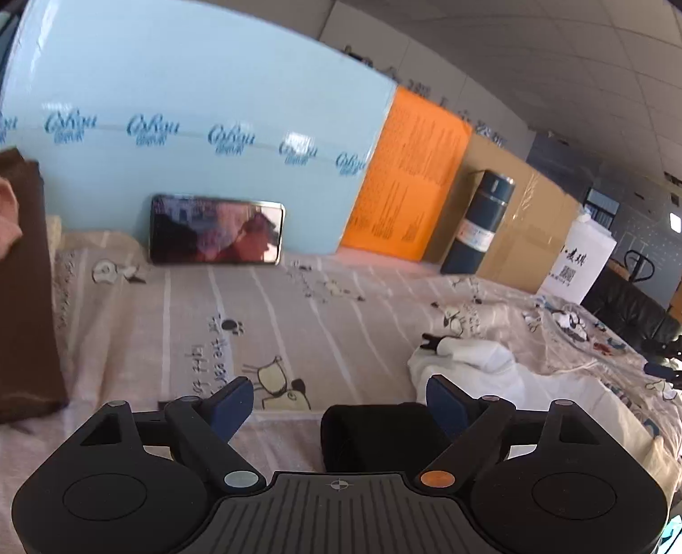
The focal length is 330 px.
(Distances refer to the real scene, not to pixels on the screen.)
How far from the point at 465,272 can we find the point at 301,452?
1.633 ft

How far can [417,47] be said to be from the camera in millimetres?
3678

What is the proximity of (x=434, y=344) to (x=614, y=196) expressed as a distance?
20.732ft

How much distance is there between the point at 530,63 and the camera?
274.5 cm

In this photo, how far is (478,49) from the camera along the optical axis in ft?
10.152

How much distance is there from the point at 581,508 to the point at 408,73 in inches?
189.59

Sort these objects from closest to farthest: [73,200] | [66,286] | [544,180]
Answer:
1. [66,286]
2. [73,200]
3. [544,180]

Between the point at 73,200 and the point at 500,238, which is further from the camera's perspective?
the point at 500,238

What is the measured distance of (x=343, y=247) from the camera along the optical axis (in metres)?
0.560

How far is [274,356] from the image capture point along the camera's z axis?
24.2 centimetres

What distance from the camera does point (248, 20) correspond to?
255mm

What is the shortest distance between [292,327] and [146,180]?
205mm

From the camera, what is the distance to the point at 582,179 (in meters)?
4.700

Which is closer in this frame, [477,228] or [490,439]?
[490,439]

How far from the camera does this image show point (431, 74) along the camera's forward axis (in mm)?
3972

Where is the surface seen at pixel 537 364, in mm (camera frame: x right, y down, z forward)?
(265, 113, 385)

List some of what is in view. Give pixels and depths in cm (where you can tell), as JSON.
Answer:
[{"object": "bed", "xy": [294, 313], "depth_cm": 29.8}, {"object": "white garment", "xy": [483, 377]}]

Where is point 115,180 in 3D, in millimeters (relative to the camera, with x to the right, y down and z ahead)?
(-216, -97, 261)
